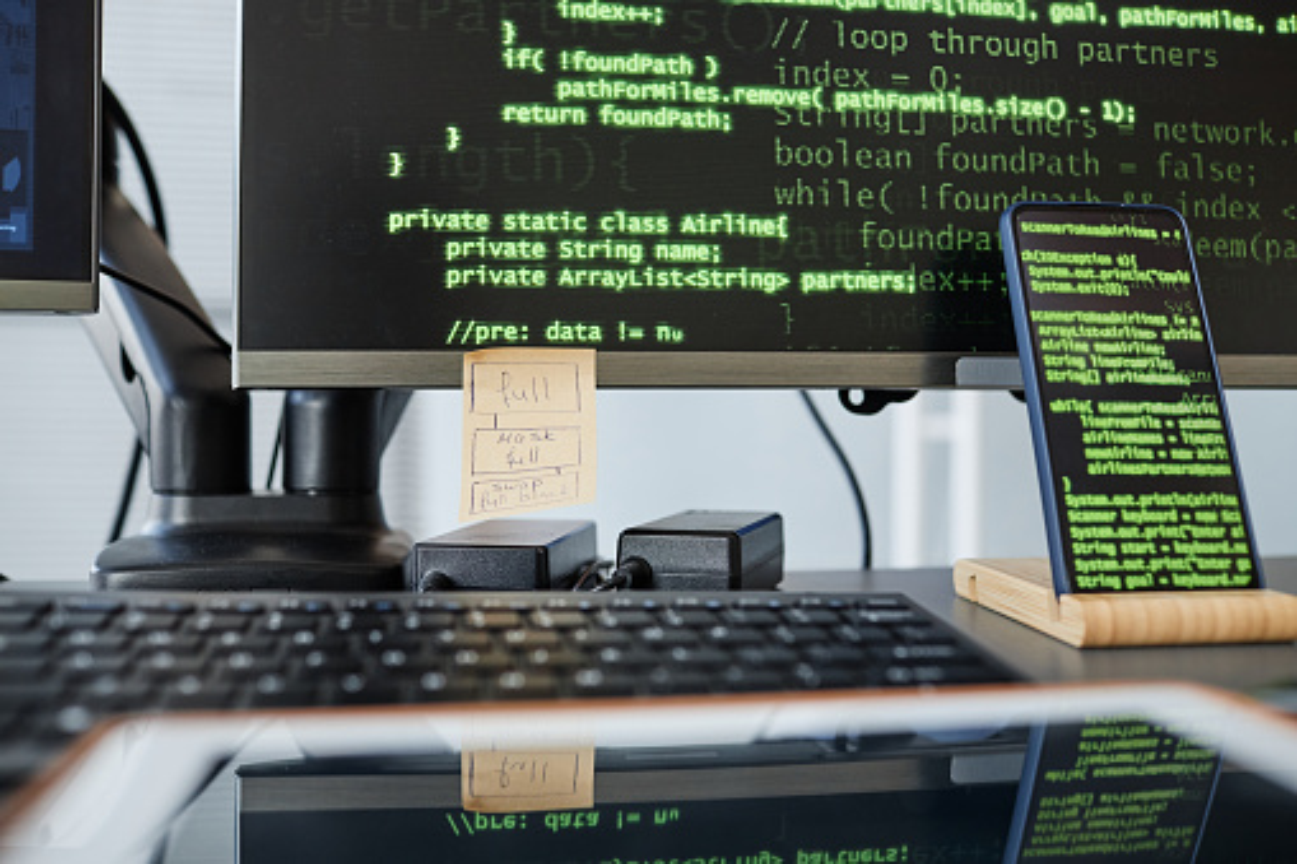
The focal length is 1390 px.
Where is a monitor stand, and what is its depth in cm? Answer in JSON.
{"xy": [217, 452], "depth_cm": 86.5}
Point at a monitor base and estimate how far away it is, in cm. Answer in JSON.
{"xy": [258, 546], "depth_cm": 83.4}
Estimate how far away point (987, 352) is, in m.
0.866
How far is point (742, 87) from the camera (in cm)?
85.1
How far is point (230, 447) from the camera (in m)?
0.870
